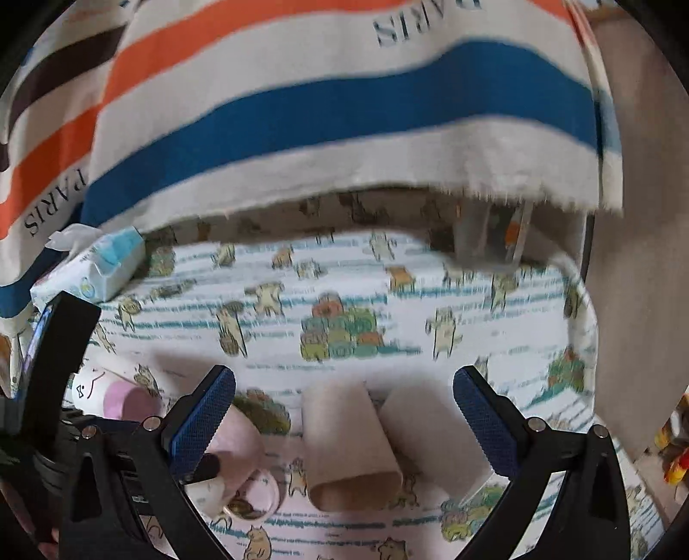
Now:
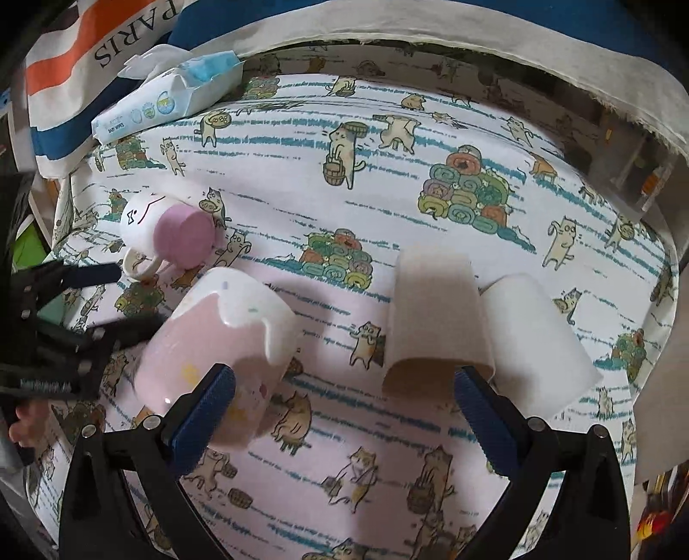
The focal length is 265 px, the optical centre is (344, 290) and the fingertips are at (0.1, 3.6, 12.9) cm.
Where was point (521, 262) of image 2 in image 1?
[411, 365]
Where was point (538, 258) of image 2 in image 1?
[427, 355]
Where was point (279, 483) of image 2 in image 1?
out of view
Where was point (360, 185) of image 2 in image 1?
[252, 351]
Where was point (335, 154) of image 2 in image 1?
[225, 331]
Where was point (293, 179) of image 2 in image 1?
[201, 355]
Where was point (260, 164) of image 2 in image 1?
[172, 345]
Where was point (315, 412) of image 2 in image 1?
[271, 538]
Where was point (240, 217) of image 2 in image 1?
[170, 388]
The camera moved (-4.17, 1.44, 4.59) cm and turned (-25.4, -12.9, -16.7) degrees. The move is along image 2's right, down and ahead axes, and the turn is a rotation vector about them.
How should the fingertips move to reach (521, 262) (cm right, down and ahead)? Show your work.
In image 1: (411, 365)
Lens distortion: too large to triangulate
Depth by eye ≈ 19.4 cm
Right of the camera ≈ 15.5 cm
Down from the camera ≈ -2.5 cm
From the fingertips = (right, down, depth) − fingertips = (15.5, -2.5, 19.4) − (0.1, 3.6, 12.9) = (15.4, -6.1, 6.5) cm
Is that point where the fingertips would close? no
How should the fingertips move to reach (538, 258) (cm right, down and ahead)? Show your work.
In image 1: (427, 355)
Lens distortion: too large to triangulate
Depth by eye ≈ 18.5 cm
Right of the camera ≈ 17.0 cm
Down from the camera ≈ -2.8 cm
From the fingertips = (right, down, depth) − fingertips = (17.0, -2.8, 18.5) − (0.1, 3.6, 12.9) = (16.9, -6.4, 5.6) cm
Is that point where the fingertips would close? no
